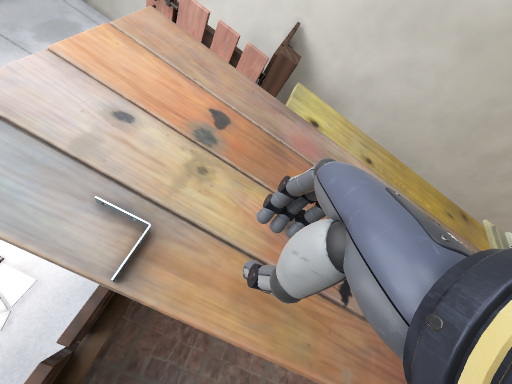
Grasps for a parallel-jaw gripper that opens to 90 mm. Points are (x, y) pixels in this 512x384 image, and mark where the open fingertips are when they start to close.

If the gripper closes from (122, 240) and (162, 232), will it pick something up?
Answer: Yes

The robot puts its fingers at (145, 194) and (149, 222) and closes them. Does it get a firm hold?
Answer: No

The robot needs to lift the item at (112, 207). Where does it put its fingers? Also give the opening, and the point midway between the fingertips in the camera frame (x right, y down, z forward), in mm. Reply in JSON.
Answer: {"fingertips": [[89, 197], [146, 250]], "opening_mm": 84, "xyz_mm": [-150, 36, 238]}

